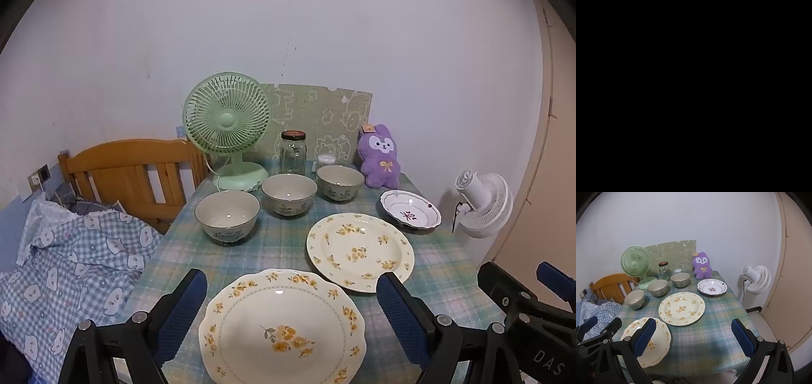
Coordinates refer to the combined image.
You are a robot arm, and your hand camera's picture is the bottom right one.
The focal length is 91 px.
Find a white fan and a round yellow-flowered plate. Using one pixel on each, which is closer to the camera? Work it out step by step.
White fan: at (756, 279), depth ≈ 63.6 cm
Round yellow-flowered plate: at (682, 308), depth ≈ 41.7 cm
Comparison: 41.7 < 63.6
Closer to the camera: round yellow-flowered plate
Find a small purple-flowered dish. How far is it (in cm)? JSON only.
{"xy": [712, 288], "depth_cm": 54.6}
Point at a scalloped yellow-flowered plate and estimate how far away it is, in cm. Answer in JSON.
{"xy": [660, 341], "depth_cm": 27.7}
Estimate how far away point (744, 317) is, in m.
0.348
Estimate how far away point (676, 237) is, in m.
0.605
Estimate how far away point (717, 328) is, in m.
0.326
